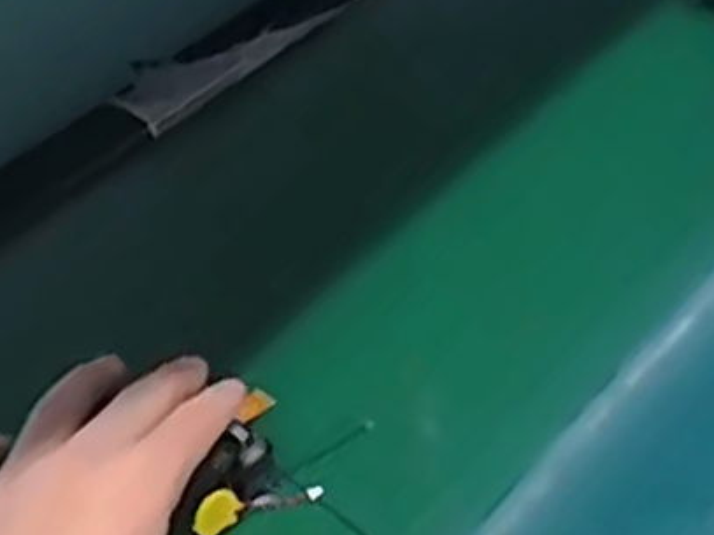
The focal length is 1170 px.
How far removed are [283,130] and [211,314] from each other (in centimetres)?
12.9

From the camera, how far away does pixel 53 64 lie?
818mm

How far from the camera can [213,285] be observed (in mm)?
766

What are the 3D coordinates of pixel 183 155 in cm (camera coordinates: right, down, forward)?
(-10.7, -7.1, 73.2)

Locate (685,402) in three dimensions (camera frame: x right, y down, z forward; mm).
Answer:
(136, 56, 479)

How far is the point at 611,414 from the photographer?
1.578 feet

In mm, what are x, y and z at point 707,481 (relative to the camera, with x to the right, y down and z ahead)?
(138, 83, 455)

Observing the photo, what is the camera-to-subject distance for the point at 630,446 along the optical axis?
0.468 meters

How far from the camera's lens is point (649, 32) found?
0.730 metres

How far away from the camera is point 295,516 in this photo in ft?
1.588

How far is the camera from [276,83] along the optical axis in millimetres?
739

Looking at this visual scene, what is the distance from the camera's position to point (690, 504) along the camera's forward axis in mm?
448

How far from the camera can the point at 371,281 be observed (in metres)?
0.821
